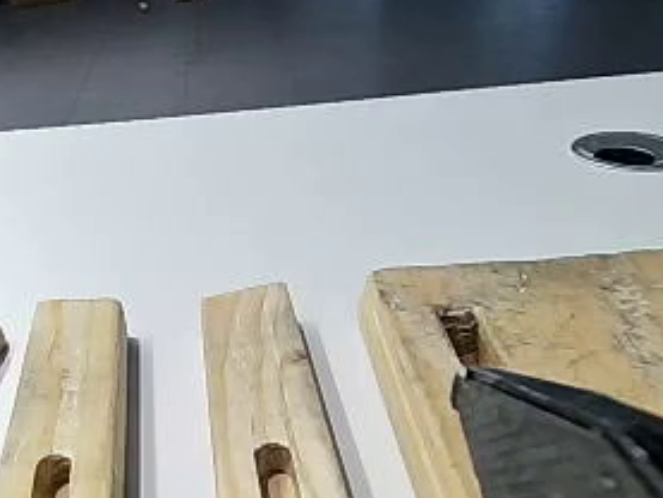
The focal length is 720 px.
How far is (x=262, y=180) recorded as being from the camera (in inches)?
16.91

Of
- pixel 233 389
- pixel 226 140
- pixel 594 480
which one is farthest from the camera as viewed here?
pixel 226 140

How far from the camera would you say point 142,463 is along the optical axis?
0.733ft

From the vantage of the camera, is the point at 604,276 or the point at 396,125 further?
the point at 396,125

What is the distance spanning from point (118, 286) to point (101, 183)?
127 millimetres

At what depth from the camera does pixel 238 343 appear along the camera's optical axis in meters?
0.248

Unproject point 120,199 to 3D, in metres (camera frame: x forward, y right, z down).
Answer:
(0.408, -0.120, -0.029)

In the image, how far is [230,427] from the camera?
210mm

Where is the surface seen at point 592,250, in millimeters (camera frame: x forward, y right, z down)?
(355, 114, 3)

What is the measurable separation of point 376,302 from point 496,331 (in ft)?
0.139

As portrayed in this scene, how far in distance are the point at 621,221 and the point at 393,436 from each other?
19.2 cm

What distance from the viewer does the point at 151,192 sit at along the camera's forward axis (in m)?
0.418

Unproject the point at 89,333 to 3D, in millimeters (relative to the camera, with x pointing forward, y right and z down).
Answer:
(245, -85, 29)

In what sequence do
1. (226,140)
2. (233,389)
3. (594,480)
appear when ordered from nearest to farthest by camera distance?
1. (594,480)
2. (233,389)
3. (226,140)

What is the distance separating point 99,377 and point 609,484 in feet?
0.612

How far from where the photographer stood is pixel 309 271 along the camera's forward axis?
0.338 meters

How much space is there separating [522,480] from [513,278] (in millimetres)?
205

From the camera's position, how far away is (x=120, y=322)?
0.257 meters

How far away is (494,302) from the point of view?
0.870ft

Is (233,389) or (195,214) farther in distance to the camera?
(195,214)

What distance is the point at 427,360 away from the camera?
0.235 m

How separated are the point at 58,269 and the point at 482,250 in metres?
0.200

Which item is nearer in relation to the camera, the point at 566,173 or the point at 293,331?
the point at 293,331
